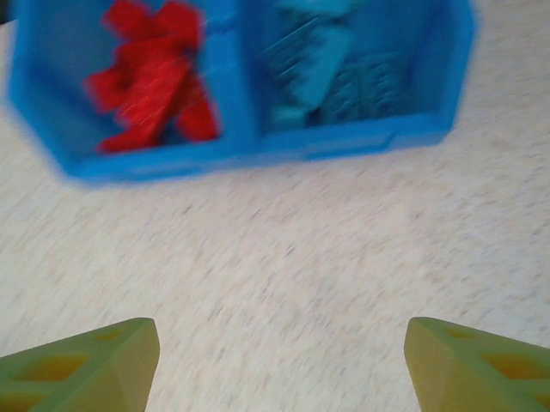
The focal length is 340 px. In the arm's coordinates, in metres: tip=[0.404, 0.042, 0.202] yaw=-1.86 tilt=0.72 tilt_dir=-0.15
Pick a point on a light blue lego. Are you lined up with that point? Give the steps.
Light blue lego: at (285, 118)
Spot straight below the gripper: (309, 309)
Error right in the image ≈ -0.013 m
Error up in the image ≈ 0.154 m
Image right, in the arm's axes = (cos(yaw), sin(yaw)) = (cos(-1.86), sin(-1.86)) = (-0.285, -0.958)
Image up, in the arm's axes = (-sin(yaw), cos(yaw)) = (0.958, -0.285)
Move = error right × image right + error up × image up = -0.013 × (-0.285, -0.958) + 0.154 × (0.958, -0.285) = (0.151, -0.031) m
Target = tip + move = (0.404, 0.042) + (0.151, -0.031) = (0.555, 0.011) m
Length of the move = √(0.151² + (-0.031)²) = 0.154 m
Lined up (within 0.02 m)? 0.154 ≥ 0.02, so no
